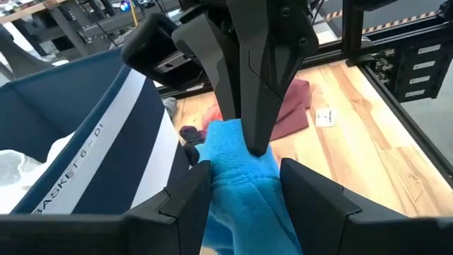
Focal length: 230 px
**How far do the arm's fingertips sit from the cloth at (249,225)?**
25 mm, roughly.

